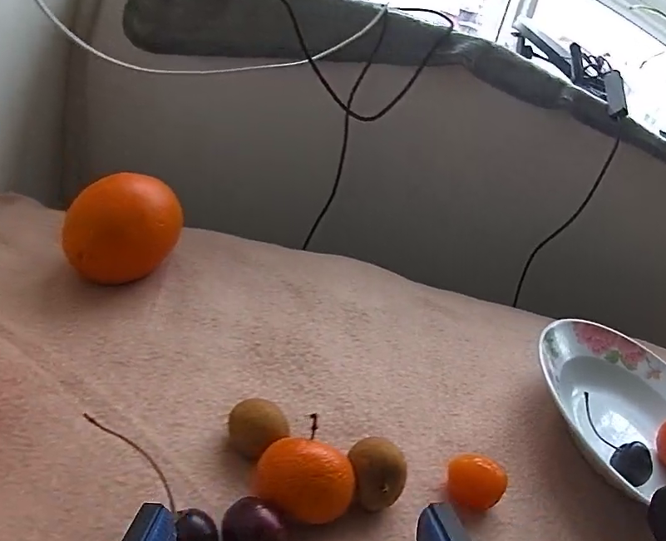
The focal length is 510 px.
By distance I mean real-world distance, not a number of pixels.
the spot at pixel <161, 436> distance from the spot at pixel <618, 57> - 1437 millimetres.
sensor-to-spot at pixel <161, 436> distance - 194 millimetres.
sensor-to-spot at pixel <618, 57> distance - 1146 millimetres.
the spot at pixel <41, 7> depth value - 326 millimetres.
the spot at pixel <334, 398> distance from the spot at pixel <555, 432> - 139 millimetres.
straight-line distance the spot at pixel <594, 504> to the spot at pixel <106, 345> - 269 millimetres.
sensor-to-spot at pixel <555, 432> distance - 273 millimetres.
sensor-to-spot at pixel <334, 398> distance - 245 millimetres.
